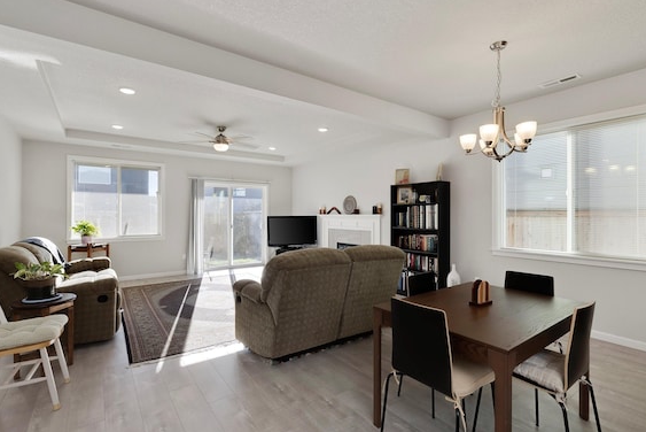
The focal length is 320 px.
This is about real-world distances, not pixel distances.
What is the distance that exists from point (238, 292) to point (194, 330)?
1.00m

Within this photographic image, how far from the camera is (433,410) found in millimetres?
2117

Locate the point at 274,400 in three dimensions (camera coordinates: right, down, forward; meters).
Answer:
(-0.34, 1.29, 2.28)

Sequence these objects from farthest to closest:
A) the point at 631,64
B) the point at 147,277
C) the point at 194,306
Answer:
1. the point at 147,277
2. the point at 194,306
3. the point at 631,64

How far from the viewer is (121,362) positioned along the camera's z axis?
288 cm

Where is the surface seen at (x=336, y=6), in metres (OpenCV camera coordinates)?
(0.09, -1.36, 2.09)

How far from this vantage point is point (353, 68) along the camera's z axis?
9.88ft

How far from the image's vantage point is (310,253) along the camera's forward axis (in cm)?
270

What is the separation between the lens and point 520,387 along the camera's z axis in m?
2.47

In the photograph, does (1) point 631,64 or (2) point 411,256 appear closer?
(1) point 631,64

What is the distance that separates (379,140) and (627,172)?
3269 millimetres

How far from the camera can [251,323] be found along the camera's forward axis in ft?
9.63

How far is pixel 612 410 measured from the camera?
7.03ft

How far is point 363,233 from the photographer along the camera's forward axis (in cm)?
615

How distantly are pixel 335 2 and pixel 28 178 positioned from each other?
6.04 meters

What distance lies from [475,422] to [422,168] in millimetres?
3782

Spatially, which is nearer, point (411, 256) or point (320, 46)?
point (320, 46)

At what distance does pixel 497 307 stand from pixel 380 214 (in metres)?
3.75

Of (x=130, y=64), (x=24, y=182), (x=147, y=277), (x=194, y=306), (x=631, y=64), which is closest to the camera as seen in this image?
(x=130, y=64)

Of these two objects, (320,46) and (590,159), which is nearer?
(320,46)

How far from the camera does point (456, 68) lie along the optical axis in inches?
118

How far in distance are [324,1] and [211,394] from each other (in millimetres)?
2791

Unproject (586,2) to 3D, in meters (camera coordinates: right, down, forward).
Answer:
(1.70, -1.37, 2.05)
